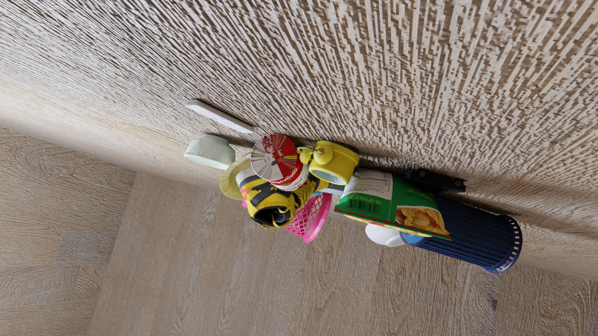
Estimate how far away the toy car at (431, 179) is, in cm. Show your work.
Opposite edges: (403, 174), (465, 191)
Actual size parallel to the image plane ≈ 11.5 cm
Apparent size = √((465 − 403)² + (191 − 174)²) = 64 px
Focal length ≈ 430 px
Depth = focal length × actual size / apparent size = 430 × 11.5 / 64 = 77.3 cm
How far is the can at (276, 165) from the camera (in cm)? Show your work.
Opposite edges: (251, 165), (307, 165)
Actual size parallel to the image plane ≈ 10.8 cm
Apparent size = 307 − 251 = 56 px
Depth = focal length × actual size / apparent size = 430 × 10.8 / 56 = 82.9 cm
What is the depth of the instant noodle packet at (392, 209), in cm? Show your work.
Opposite edges: (334, 206), (450, 235)
Actual size parallel to the image plane ≈ 22.8 cm
Apparent size = √((450 − 334)² + (235 − 206)²) = 120 px
Depth = focal length × actual size / apparent size = 430 × 22.8 / 120 = 81.7 cm
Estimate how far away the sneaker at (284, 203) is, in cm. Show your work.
Opposite edges: (236, 176), (329, 185)
Actual size parallel to the image plane ≈ 20.1 cm
Apparent size = √((329 − 236)² + (185 − 176)²) = 93 px
Depth = focal length × actual size / apparent size = 430 × 20.1 / 93 = 92.9 cm
